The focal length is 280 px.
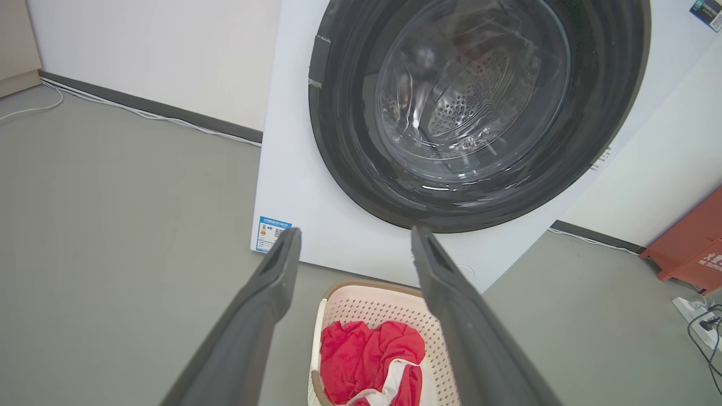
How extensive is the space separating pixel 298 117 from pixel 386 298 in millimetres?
380

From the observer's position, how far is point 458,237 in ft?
2.036

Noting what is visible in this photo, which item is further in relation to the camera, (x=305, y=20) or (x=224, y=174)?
(x=224, y=174)

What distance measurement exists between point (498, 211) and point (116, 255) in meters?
0.783

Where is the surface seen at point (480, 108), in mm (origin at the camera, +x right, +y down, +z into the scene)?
(222, -195, 500)

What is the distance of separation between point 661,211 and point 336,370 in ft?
5.877

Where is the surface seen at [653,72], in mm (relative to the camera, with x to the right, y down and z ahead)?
(473, -229, 411)

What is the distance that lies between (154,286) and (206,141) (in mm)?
582

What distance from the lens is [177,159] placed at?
823 millimetres

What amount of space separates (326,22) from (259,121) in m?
0.724

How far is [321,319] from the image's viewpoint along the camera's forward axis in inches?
17.23

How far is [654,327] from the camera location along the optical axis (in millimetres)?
1080

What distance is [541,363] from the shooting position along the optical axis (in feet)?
2.407

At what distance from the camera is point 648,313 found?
3.741 feet

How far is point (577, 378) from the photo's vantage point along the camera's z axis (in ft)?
2.420

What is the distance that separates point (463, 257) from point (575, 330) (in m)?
0.595

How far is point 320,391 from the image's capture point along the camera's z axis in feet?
1.198

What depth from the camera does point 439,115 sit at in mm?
508

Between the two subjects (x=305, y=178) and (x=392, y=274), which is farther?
(x=392, y=274)

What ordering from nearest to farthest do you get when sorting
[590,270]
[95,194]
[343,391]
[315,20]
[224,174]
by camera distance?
[315,20] → [343,391] → [95,194] → [224,174] → [590,270]

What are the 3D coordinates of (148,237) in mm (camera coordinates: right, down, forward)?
(-467, 49, 604)

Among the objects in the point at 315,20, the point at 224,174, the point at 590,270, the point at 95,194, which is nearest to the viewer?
the point at 315,20

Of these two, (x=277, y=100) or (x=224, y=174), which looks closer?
(x=277, y=100)
